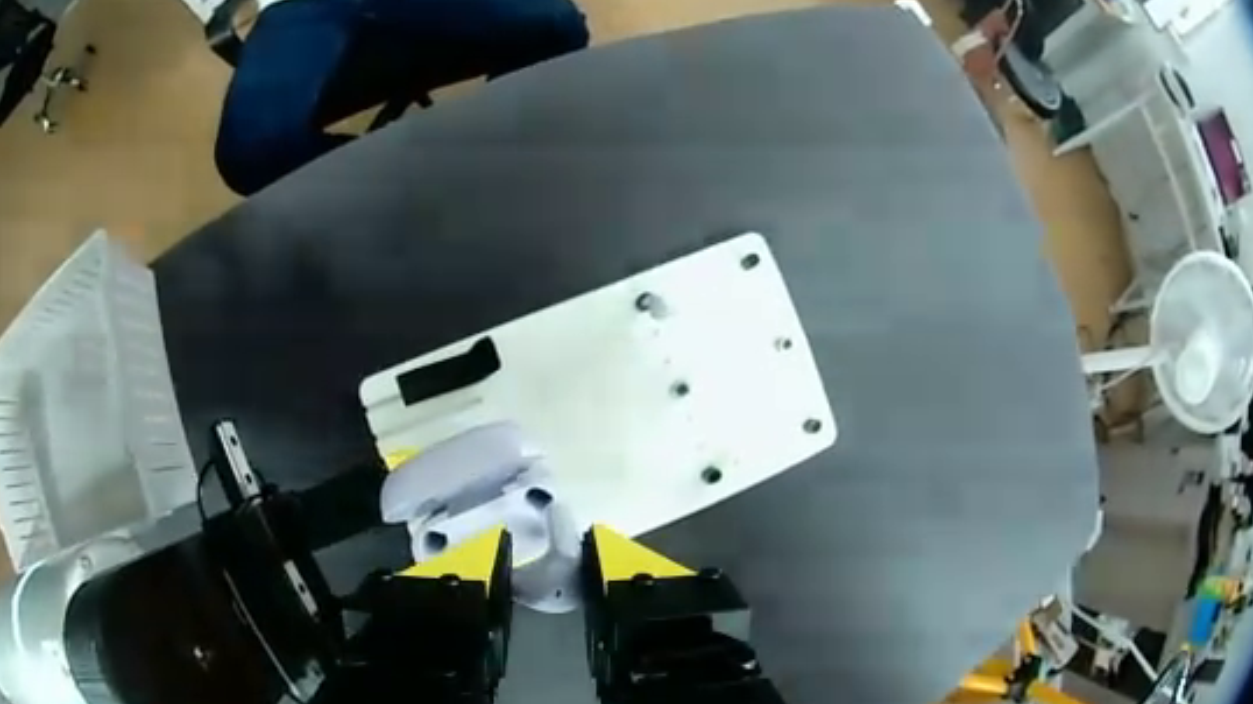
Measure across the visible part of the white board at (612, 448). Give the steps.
Actual size ~ 15.9 cm
Edge pixels: (560, 304), (643, 532)
Size in the image = sqrt((643 - 560)**2 + (532 - 304)**2) = 243 px
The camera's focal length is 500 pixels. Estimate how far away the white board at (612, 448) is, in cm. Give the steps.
Depth = focal length * actual size / size in the image = 500 * 15.9 / 243 = 32.7 cm
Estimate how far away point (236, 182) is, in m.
0.638
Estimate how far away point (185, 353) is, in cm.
32.6
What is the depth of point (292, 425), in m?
0.320
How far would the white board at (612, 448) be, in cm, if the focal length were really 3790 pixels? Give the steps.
Depth = focal length * actual size / size in the image = 3790 * 15.9 / 243 = 248.0 cm
